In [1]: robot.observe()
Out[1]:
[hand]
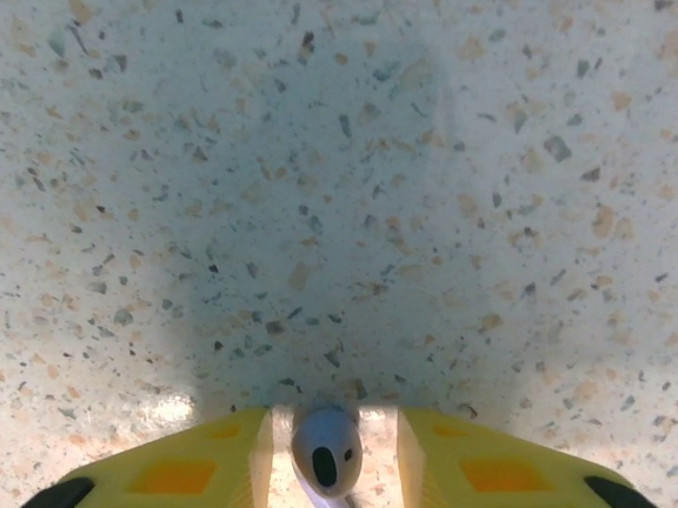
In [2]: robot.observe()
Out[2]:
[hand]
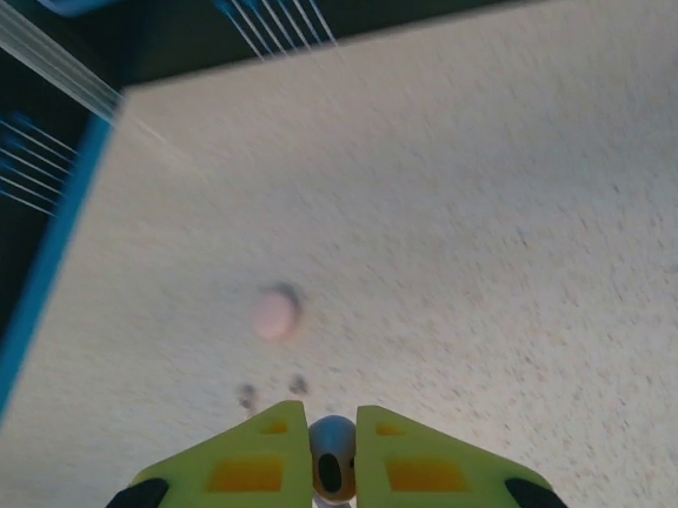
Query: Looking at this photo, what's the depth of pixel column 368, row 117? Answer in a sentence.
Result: Pixel column 368, row 117 appears at a camera distance of 0.501 metres.
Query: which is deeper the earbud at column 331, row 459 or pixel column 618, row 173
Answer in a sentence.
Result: Comparing how far the earbud at column 331, row 459 and pixel column 618, row 173 are from the camera, the farther is pixel column 618, row 173.
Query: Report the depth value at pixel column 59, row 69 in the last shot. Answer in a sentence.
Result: From where the picture was taken, pixel column 59, row 69 in the last shot is about 0.691 metres away.
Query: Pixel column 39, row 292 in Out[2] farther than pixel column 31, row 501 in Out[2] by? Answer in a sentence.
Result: Behind pixel column 31, row 501 in Out[2], at a greater camera distance, sits pixel column 39, row 292 in Out[2], by 0.150 metres.
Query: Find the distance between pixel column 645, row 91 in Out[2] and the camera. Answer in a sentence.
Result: The z-distance from the camera to pixel column 645, row 91 in Out[2] is 0.386 metres.
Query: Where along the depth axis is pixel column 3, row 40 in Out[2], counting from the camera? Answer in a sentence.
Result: In camera coordinates, pixel column 3, row 40 in Out[2] has a depth of 0.628 metres.
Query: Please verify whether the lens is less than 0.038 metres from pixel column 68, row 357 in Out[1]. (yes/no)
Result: No
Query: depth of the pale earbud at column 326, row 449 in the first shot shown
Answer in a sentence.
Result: The image puts the pale earbud at column 326, row 449 in the first shot shown at a depth of 0.079 metres.
